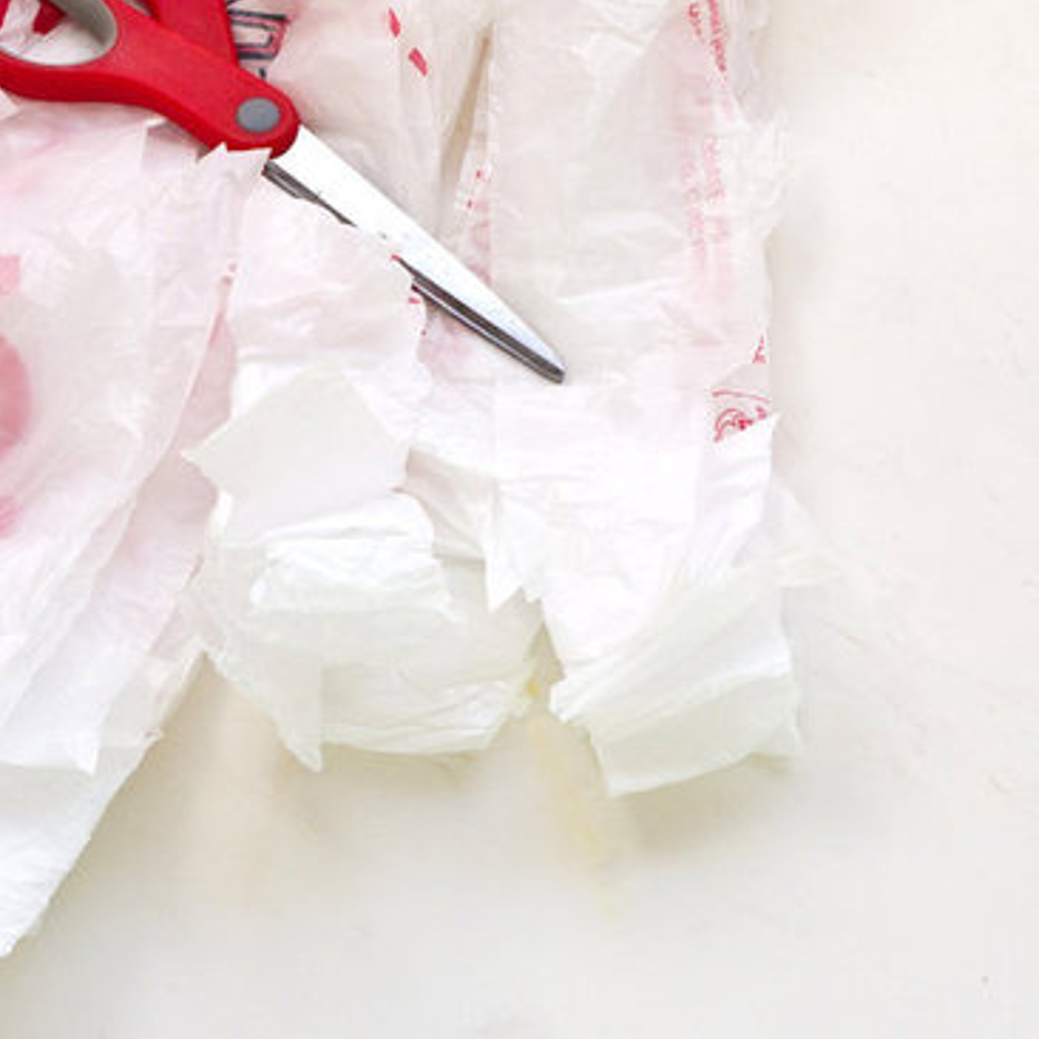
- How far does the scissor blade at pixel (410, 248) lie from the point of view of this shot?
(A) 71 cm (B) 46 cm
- A
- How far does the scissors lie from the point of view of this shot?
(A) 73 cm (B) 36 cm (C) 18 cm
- A
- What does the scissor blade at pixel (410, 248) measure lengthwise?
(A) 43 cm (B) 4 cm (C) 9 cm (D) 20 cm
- C
